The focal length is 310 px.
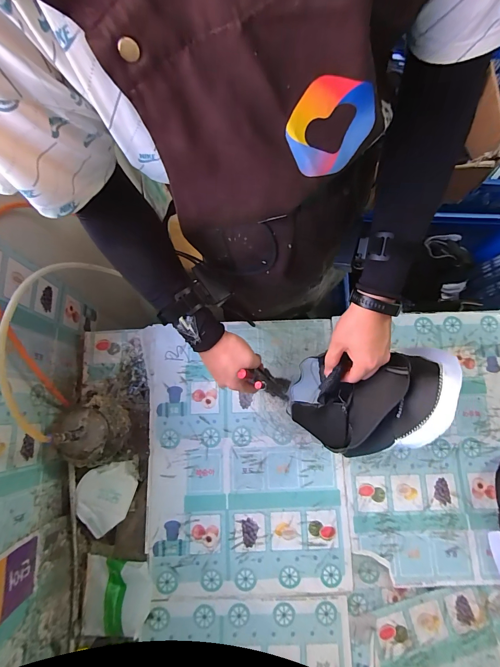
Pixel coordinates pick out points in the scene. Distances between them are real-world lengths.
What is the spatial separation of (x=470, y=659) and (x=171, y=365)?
0.803 metres

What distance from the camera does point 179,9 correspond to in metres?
0.182

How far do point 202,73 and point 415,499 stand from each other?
752mm

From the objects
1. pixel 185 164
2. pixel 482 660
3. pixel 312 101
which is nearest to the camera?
pixel 312 101

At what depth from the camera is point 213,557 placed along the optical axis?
59.6 centimetres

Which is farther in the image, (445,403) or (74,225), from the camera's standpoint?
(74,225)

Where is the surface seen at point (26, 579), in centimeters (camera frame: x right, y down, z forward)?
(-36.2, 40.0, 50.1)

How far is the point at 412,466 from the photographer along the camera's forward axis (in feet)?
2.076

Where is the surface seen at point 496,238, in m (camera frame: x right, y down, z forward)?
(1.038, -0.402, 1.302)

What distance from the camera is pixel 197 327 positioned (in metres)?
0.442

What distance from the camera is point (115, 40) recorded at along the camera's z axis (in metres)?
0.187

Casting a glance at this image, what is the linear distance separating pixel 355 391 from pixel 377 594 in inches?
16.72

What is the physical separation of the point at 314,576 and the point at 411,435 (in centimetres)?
36.9

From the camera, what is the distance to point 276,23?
0.192 meters

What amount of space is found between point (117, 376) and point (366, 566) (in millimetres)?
631

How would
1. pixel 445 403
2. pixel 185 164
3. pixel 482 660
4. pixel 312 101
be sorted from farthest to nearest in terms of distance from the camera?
pixel 482 660, pixel 445 403, pixel 185 164, pixel 312 101

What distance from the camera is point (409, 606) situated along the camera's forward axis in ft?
1.940

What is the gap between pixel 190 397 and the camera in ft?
2.156

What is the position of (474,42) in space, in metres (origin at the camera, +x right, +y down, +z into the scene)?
(0.194, -0.252, 0.267)

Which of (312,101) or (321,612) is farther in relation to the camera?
(321,612)

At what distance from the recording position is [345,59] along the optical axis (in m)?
0.213

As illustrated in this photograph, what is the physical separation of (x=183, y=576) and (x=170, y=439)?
254 millimetres

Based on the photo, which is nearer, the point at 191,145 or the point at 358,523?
the point at 191,145
